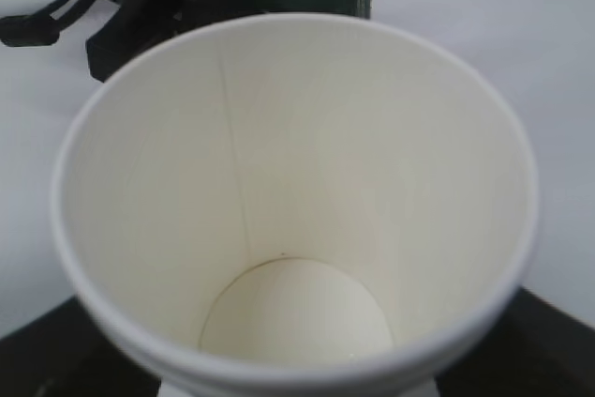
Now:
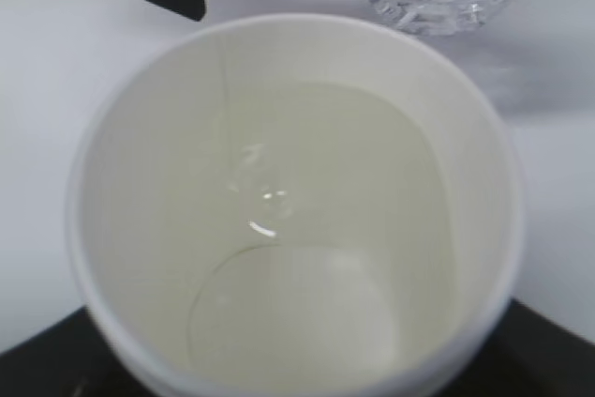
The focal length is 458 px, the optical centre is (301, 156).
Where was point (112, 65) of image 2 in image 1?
[64, 105]
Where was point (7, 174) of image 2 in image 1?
out of view
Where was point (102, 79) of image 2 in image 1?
[57, 115]
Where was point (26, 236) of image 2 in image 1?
[23, 227]
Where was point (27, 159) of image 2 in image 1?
[2, 177]
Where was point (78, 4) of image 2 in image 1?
[12, 72]
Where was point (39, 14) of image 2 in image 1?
out of view
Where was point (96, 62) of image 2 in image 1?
[47, 106]
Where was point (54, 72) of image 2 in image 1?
[6, 118]
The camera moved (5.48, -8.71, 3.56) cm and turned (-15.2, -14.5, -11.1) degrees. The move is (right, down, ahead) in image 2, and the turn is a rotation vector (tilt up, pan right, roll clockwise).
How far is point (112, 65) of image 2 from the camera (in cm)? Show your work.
Match in image 1: (64, 105)
Lens distortion: small
With the camera's turn undone = (64, 105) rotated by (15.2, 14.5, 11.1) degrees = (210, -48)
Disparity in y = -48 - 65 = -113 px
Pixels from centre = -48 - 156 = -204 px
Depth = (focal length * move down - pixels from centre * move ahead) / disparity = (458 * (-8.71) - (-204) * 3.56) / (-113) = (-3989.18 - (-726.24)) / (-113) = -3262.94 / (-113) = 28.9 cm
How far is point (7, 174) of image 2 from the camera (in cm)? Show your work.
Match in image 1: out of view, so can't triangulate
Estimated depth ~ 24.0 cm
